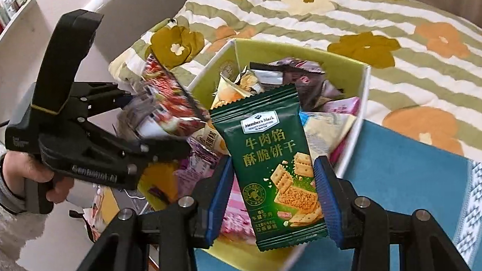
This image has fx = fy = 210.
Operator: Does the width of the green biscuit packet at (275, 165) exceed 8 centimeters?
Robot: No.
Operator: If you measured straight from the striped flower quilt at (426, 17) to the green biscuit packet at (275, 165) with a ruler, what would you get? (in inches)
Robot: 41.1
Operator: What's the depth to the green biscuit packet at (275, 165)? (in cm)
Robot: 11.3
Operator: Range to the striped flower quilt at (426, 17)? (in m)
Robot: 0.726
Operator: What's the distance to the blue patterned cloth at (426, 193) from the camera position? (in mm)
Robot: 250
